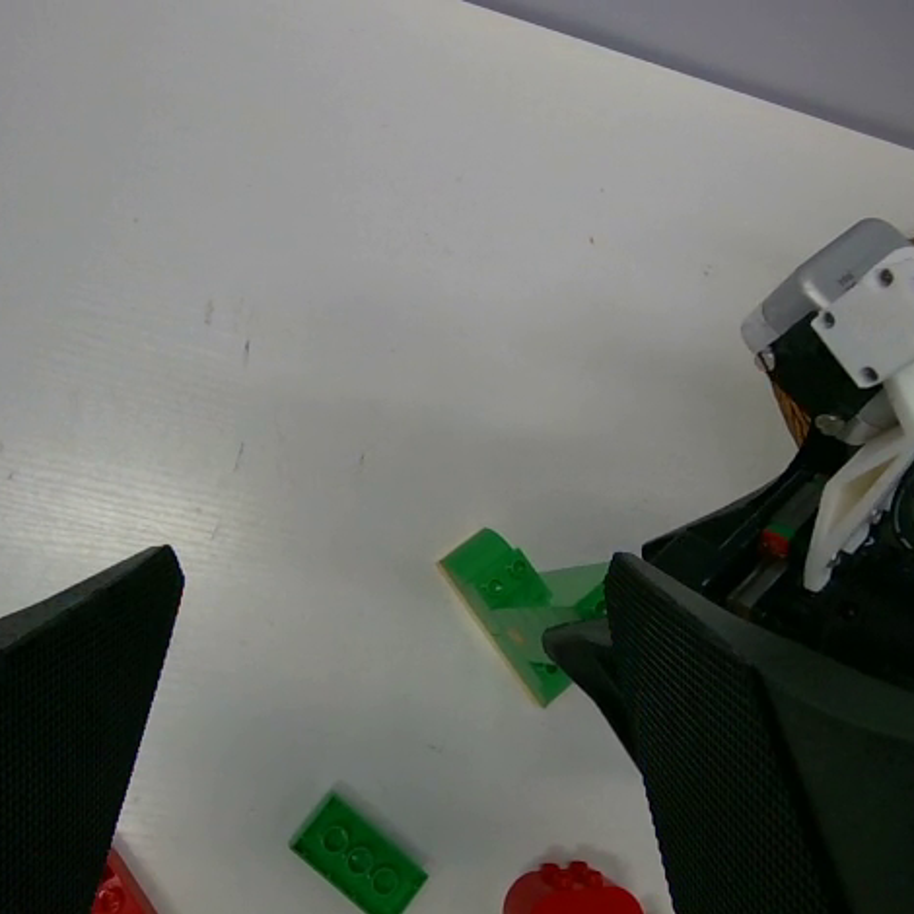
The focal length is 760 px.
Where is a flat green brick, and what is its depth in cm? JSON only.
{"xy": [358, 856], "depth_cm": 36.6}
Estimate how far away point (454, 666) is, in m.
0.401
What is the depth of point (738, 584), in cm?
19.2
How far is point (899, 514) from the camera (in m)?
0.196
